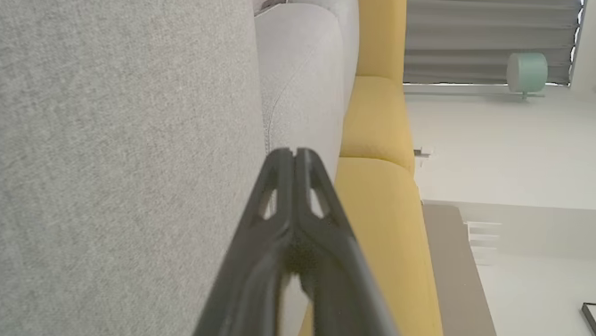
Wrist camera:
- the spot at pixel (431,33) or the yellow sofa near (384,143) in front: The yellow sofa near (384,143).
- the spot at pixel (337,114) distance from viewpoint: 1.3 m.
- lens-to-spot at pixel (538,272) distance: 2.1 m.
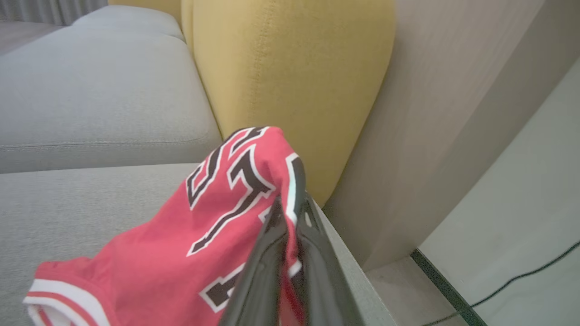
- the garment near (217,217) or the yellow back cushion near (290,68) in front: The garment.
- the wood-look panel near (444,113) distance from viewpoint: 0.4 m.
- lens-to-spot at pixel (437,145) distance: 0.4 m.
